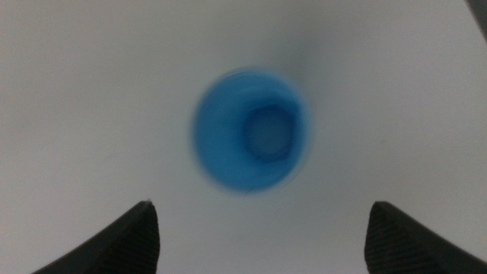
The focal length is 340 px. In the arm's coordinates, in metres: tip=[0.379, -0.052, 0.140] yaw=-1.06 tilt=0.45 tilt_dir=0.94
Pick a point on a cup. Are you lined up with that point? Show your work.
Cup: at (249, 141)
Spot straight below the gripper: (288, 193)
Error right in the picture ≈ -0.028 m
Error up in the picture ≈ 0.038 m
Picture right, in the arm's axes = (cos(yaw), sin(yaw)) = (cos(-1.06), sin(-1.06)) = (0.489, -0.872)
Picture up, in the arm's axes = (-sin(yaw), cos(yaw)) = (0.872, 0.489)
Move = error right · picture right + error up · picture up = -0.028 · (0.489, -0.872) + 0.038 · (0.872, 0.489) = (0.019, 0.043) m
Goal = tip + move = (0.379, -0.052) + (0.019, 0.043) = (0.398, -0.009) m
Length of the move = √(0.019² + 0.043²) = 0.047 m
Lined up (within 0.02 m)? 0.047 ≥ 0.02, so no
